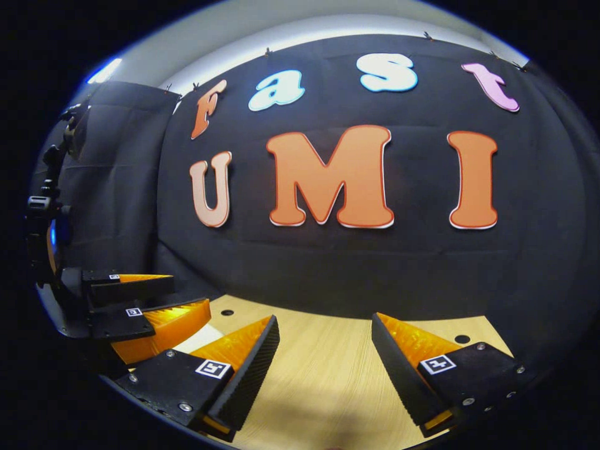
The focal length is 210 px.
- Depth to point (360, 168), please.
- approximately 465 millimetres
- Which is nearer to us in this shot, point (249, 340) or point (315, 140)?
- point (249, 340)
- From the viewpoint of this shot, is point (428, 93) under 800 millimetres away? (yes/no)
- yes
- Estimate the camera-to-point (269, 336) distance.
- approximately 116 millimetres
